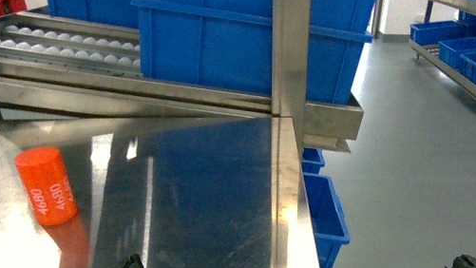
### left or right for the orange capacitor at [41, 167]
Left.

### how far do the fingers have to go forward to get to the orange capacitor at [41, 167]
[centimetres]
28.5 cm.

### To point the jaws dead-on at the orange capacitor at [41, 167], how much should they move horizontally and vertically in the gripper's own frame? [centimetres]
25.1 cm to the left and 12.4 cm down.

